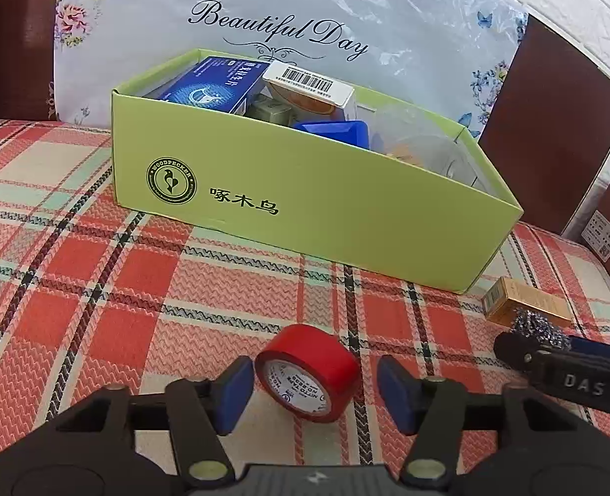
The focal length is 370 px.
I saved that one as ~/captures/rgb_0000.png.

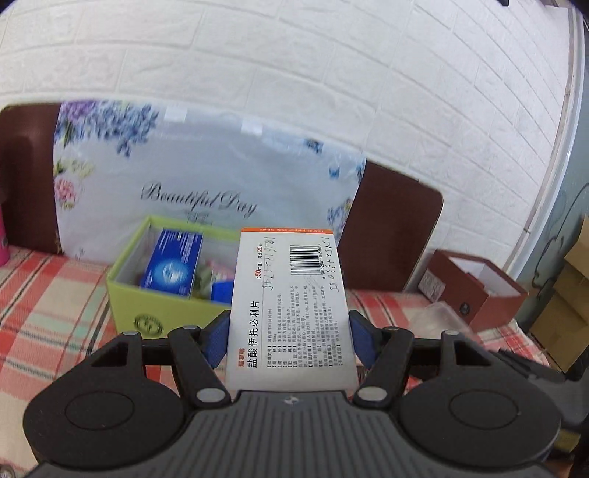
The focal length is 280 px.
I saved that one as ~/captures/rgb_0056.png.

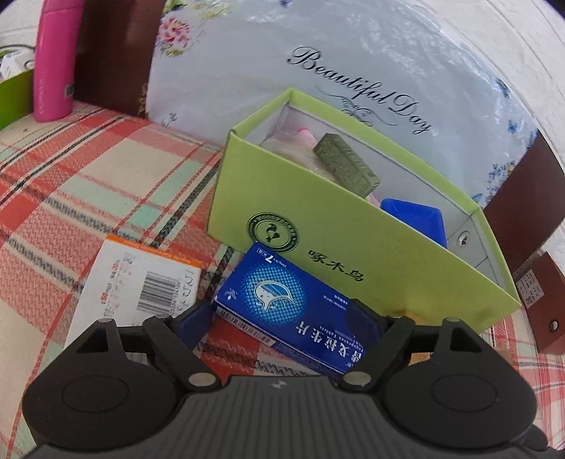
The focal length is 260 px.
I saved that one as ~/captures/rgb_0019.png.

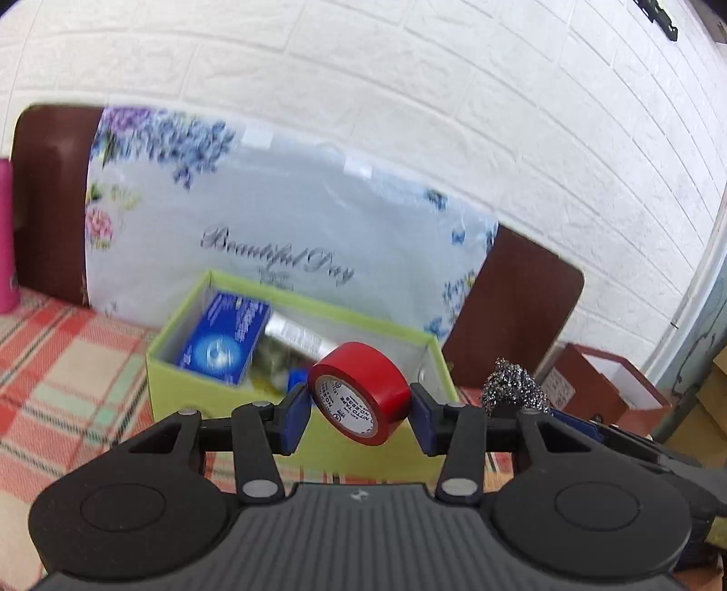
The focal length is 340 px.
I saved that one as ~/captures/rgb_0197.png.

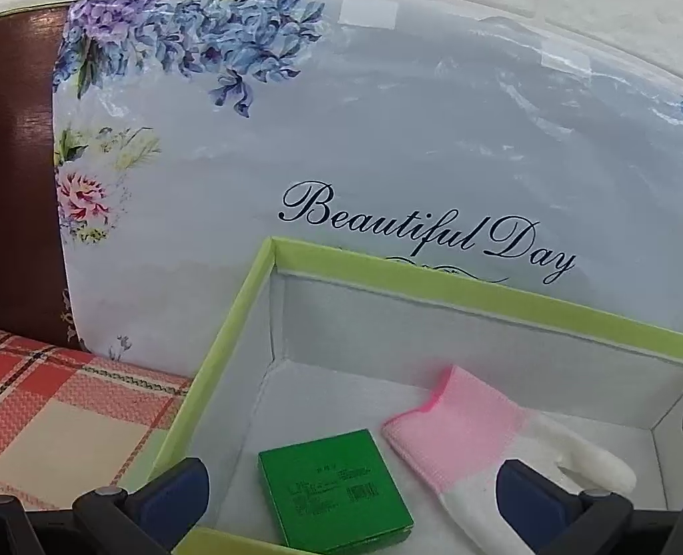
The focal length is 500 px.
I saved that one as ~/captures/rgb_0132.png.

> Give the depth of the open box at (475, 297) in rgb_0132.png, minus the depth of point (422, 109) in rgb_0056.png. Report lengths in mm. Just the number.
-129
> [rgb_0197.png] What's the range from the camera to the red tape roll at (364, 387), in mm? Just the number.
126
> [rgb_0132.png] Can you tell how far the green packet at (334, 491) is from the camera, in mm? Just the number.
219
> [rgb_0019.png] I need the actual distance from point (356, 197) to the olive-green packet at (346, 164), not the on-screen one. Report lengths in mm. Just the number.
75
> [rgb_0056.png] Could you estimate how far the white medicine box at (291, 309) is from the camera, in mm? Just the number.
141
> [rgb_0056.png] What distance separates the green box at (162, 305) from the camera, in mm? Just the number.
255
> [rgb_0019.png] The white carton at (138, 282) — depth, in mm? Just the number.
132
